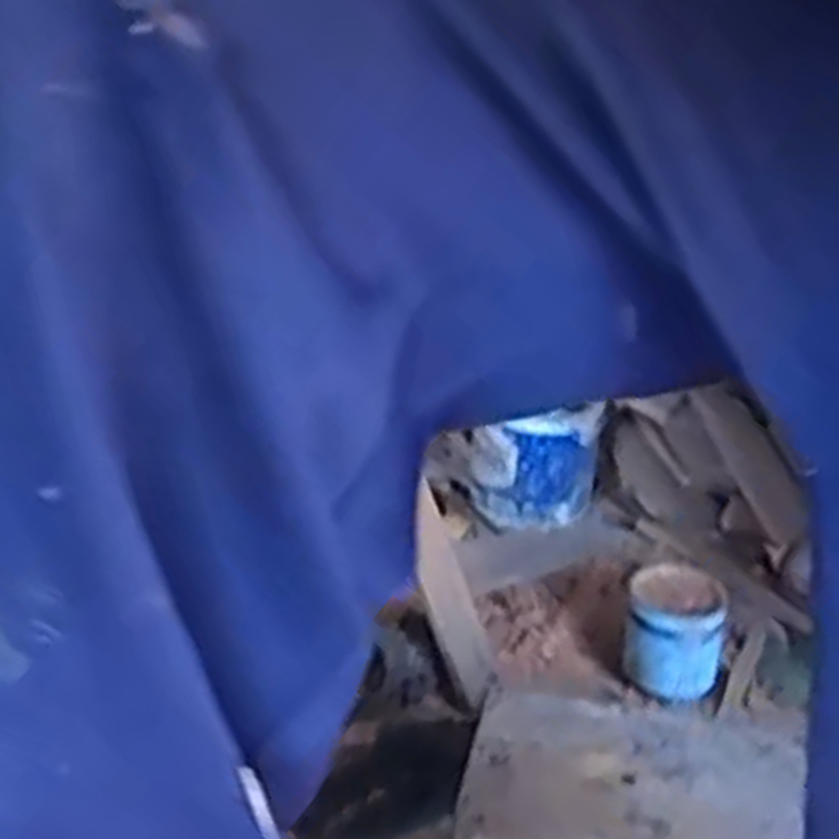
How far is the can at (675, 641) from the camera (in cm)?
142.9
